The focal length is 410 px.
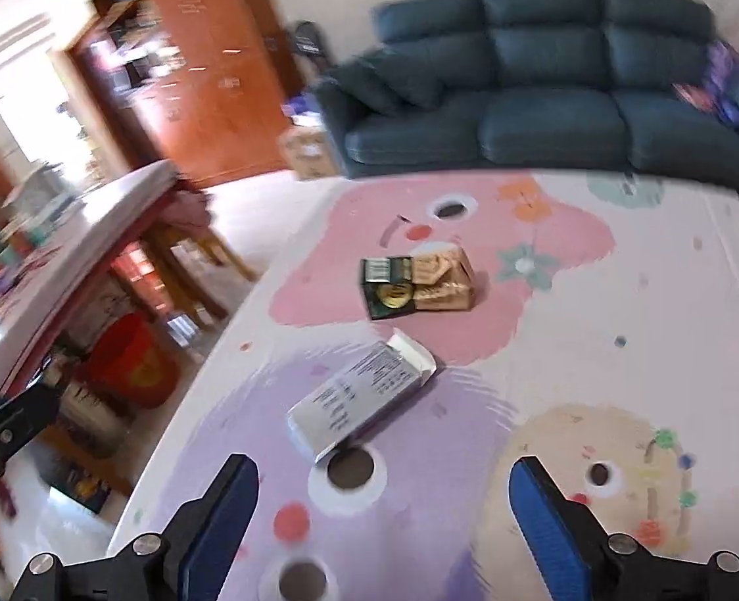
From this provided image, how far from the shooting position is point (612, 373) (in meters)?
0.300

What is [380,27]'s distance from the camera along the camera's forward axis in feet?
6.103

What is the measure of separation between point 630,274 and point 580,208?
0.136 metres

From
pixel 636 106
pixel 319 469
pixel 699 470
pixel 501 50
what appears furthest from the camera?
pixel 501 50

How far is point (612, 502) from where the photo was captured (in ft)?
0.740

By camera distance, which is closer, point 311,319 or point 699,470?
point 699,470

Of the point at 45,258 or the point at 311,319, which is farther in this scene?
the point at 45,258

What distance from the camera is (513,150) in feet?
4.663

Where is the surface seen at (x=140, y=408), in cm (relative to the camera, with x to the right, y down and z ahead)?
(-96.2, 41.6, 144.5)

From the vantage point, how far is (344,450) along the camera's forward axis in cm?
32.7

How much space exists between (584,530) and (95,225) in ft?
4.370

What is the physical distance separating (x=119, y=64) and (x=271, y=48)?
4.911ft

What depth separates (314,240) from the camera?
1.927 feet

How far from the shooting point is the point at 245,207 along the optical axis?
2.463 m

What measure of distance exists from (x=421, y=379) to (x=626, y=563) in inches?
11.46

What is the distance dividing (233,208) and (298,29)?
4.192ft

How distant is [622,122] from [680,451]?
151.5cm

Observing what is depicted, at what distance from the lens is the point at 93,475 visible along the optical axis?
1.152 m

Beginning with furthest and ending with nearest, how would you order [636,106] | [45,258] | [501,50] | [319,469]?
[501,50], [636,106], [45,258], [319,469]

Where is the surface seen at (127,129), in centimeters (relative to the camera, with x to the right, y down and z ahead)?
(-237.1, -178.6, 323.4)

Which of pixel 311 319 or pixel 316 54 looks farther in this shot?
pixel 316 54

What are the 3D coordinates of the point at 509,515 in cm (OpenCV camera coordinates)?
(10.1, 15.1, 24.7)

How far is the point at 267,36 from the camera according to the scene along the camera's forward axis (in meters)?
2.083
